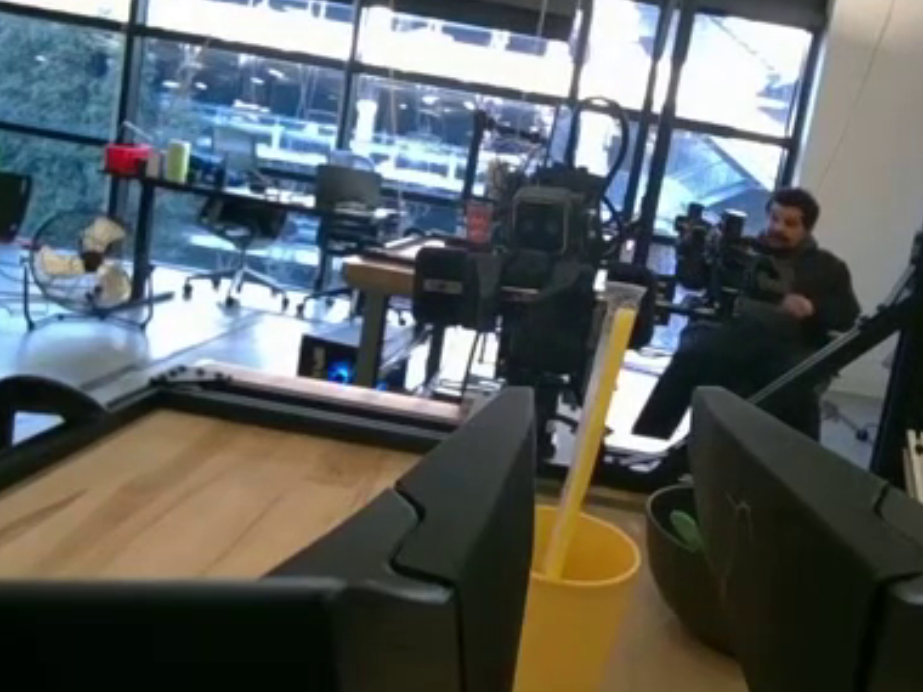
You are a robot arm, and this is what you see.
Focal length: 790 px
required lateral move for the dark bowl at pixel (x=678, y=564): right
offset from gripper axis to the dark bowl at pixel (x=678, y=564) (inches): right by 2.8, down by 10.8
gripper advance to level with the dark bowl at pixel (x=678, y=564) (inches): 12.2
